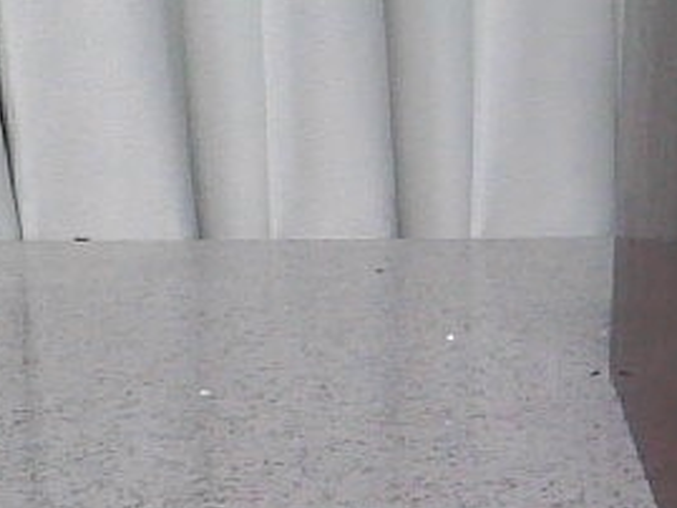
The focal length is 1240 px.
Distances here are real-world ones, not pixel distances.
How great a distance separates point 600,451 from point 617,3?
1.145 ft

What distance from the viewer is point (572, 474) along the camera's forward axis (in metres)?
0.42

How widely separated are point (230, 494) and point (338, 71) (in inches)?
14.22

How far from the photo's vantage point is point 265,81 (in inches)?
28.80

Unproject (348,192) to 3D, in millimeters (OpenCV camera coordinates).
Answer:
(6, -37, 746)

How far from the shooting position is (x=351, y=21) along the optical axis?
712mm

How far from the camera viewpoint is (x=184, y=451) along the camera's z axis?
1.481ft

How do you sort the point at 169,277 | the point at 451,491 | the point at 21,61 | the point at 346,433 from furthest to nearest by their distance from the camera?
the point at 21,61
the point at 169,277
the point at 346,433
the point at 451,491

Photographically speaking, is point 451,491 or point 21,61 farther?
point 21,61

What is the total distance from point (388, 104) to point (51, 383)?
0.953 ft

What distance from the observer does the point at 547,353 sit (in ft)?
1.78

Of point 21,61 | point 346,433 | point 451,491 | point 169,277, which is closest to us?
point 451,491

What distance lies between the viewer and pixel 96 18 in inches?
28.42

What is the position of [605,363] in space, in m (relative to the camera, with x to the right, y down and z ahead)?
(0.115, 0.047, 0.526)

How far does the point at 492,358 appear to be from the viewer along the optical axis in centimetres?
53.7

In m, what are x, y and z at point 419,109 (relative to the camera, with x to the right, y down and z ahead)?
(0.048, -0.086, 0.737)

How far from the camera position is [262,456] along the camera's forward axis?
44.4cm

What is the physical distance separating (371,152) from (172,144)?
0.12 meters

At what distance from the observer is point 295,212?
0.75 metres

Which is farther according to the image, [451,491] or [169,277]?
[169,277]

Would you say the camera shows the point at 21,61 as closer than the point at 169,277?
No

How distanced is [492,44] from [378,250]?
13.5cm

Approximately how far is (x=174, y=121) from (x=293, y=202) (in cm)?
8.3
